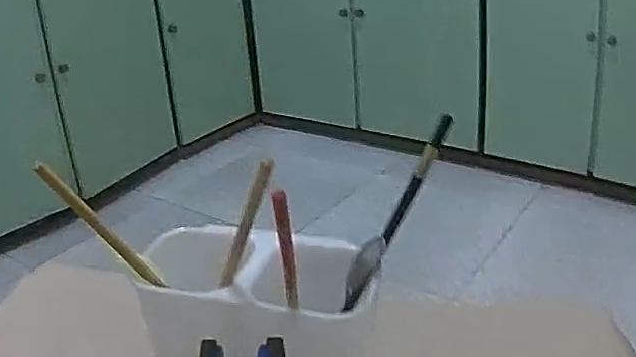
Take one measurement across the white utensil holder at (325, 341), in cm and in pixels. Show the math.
Actual size ≈ 14.3 cm
Edge pixels: (141, 307), (371, 335)
Size in pixels = √((371 − 141)² + (335 − 307)²) = 232 px
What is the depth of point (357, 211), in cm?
175.0
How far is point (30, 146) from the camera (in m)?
1.73
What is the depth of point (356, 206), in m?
1.78
